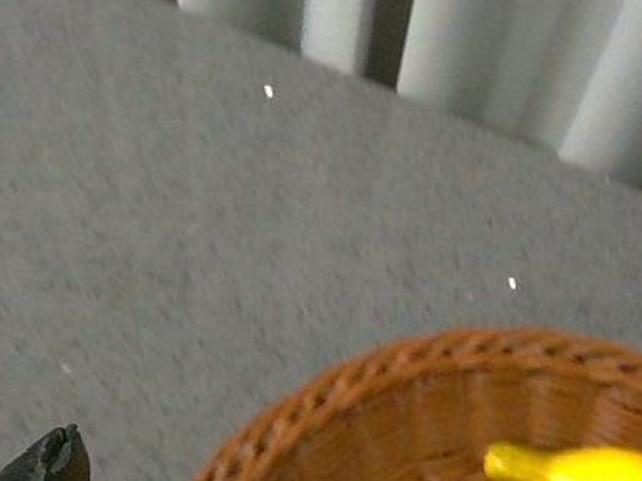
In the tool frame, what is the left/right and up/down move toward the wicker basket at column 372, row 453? Right: 1.5 cm / down: 13.7 cm
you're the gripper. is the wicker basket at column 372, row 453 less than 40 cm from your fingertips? Yes
